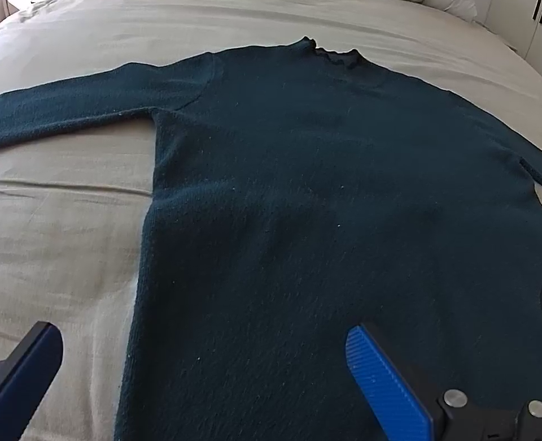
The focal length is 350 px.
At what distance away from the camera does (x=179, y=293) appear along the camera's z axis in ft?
0.711

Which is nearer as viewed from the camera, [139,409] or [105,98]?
[139,409]

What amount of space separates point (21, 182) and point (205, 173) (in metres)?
0.172

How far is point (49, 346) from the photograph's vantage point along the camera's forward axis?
8.5 centimetres

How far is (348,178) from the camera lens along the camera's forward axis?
32.5 centimetres

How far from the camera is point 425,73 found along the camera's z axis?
0.581 metres

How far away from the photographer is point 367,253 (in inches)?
10.60

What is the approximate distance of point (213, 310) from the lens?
21.5 centimetres

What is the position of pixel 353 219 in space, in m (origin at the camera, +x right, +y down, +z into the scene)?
(0.071, -0.001, 0.291)

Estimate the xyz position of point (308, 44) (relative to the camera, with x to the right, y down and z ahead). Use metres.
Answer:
(0.069, -0.272, 0.493)

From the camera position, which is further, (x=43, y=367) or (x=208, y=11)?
(x=208, y=11)

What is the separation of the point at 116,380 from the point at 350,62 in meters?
0.528

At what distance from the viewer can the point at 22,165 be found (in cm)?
26.6

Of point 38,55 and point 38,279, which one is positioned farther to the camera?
point 38,55

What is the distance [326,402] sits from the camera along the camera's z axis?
189mm

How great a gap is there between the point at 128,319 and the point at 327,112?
322mm

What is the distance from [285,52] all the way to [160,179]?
12.73 inches
